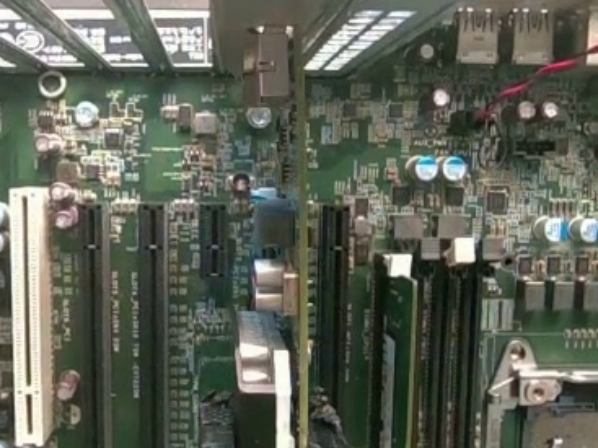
Q: What is the depth value of the empty CPU socket seen at (577,445) (millimeters)? Digits only.
A: 241
Q: Is the separation between the motherboard seen at (153,136) and the camera under 100 millimetres?
A: No.
Q: If I drew a straight line from the surface at (21,201) to the motherboard seen at (153,136), how long would it be (millimeters)? Digits only.
A: 48
Q: Report the depth value at the surface at (439,277). In millimeters, please. Digits only.
A: 223
Q: does the surface at (21,201) exceed 80 millimetres in distance from the camera
A: Yes.
Q: Measure the empty CPU socket seen at (577,445) to the surface at (326,155), straight line. In millimeters, please. Digits only.
A: 139
Q: Quick check: how far is the surface at (439,277) from the surface at (139,225) (millimeters)? Digits only.
A: 103
Q: Compute the norm of the vector from the surface at (502,69) to the surface at (562,180). In millimeters, please. Digits only.
A: 44
